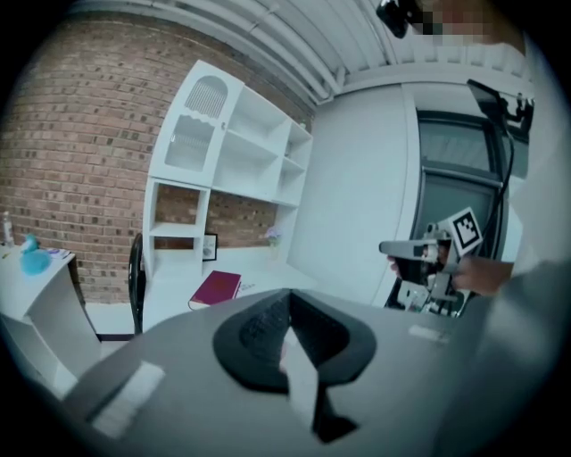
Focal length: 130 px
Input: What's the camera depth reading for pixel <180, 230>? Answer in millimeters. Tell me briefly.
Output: About 613 millimetres from the camera.
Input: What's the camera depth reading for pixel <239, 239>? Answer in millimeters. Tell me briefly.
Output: About 1146 millimetres from the camera.
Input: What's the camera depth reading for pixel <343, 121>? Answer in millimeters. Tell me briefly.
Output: About 1214 millimetres from the camera.
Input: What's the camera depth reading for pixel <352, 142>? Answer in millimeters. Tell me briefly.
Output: About 1140 millimetres from the camera.
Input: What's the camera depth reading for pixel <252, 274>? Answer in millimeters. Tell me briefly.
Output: About 870 millimetres from the camera.
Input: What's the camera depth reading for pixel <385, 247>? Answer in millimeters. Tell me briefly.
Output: About 216 millimetres from the camera.
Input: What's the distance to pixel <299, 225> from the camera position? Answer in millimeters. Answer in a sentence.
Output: That's 1496 millimetres.
